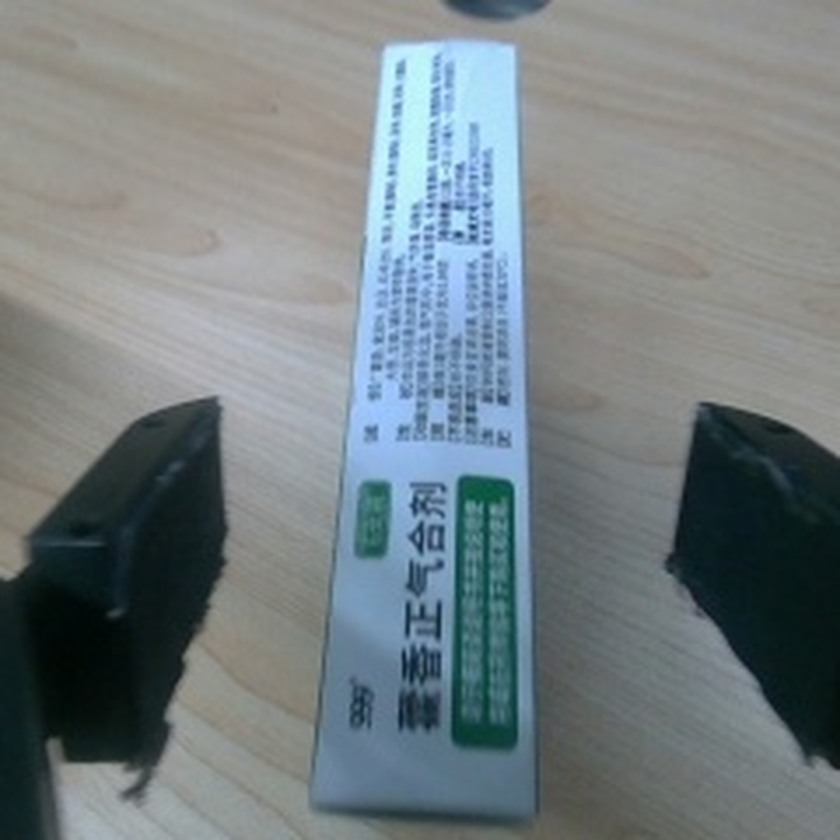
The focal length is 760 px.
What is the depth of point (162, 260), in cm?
25.2
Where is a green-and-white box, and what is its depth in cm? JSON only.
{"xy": [425, 729], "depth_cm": 9.4}
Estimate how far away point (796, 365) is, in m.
0.218
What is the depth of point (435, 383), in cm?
11.5
